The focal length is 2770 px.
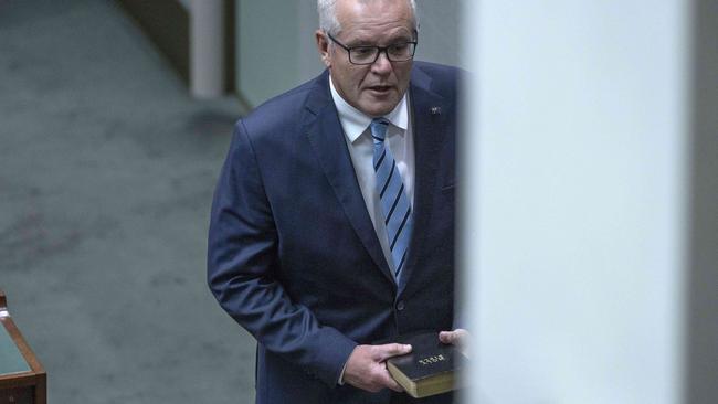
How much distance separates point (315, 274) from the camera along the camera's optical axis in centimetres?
526

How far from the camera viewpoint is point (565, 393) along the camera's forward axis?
1733 millimetres

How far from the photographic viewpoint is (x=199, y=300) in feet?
35.6

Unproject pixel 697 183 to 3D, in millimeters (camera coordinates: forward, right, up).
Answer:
(1428, 174, 9)

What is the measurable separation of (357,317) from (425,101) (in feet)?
1.44

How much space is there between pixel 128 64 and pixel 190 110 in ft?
3.83

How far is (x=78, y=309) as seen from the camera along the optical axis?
1065cm

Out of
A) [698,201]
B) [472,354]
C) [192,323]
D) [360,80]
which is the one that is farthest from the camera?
[192,323]

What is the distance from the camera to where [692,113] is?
1.40 meters

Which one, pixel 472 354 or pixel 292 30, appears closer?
pixel 472 354

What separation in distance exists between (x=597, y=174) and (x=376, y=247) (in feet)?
12.0

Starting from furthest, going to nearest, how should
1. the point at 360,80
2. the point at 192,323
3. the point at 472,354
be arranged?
the point at 192,323 > the point at 360,80 > the point at 472,354

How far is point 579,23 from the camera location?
1560 millimetres

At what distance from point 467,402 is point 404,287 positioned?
3.33 meters

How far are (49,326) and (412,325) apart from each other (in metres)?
5.24

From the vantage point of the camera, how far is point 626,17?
1.48 meters

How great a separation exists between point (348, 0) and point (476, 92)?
3.19 m

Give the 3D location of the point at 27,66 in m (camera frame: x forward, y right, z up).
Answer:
(15.19, -1.82, 0.74)

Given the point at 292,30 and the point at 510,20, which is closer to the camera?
the point at 510,20

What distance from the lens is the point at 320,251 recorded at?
17.1 feet

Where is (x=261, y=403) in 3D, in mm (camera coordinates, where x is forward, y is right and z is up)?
(5646, -199, -411)

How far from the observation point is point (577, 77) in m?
1.57
